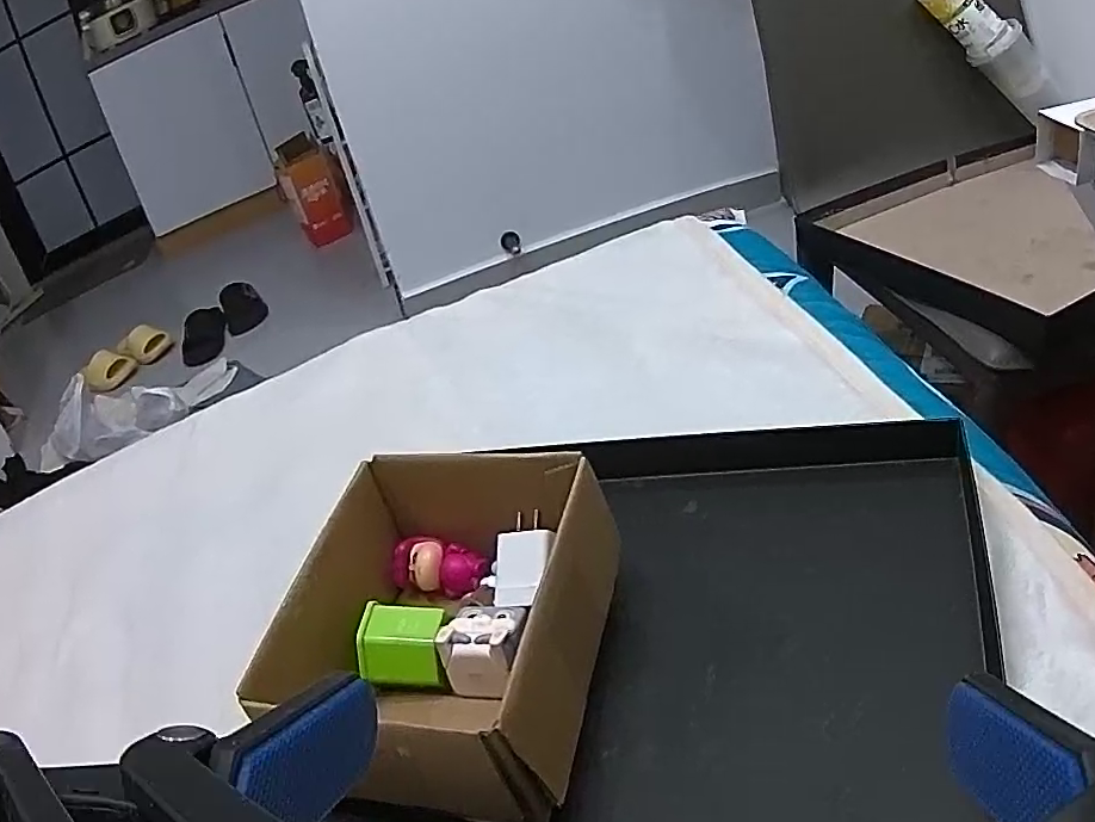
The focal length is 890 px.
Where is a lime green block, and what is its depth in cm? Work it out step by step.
Location: (397, 634)
Endpoints: (397, 686), (402, 606)
Apparent size = √((402 − 397)² + (686 − 606)²) = 80 px
Actual size ≈ 4.7 cm
Depth = focal length × actual size ÷ apparent size = 890 × 4.7 ÷ 80 = 52.3 cm
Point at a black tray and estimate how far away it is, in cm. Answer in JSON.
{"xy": [802, 601], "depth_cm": 52.5}
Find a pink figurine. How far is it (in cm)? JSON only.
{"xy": [425, 563], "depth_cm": 55.2}
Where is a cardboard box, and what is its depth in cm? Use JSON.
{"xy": [490, 762], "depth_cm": 38.4}
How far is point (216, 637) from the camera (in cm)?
60.2
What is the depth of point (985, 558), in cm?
48.2
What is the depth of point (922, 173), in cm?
95.9
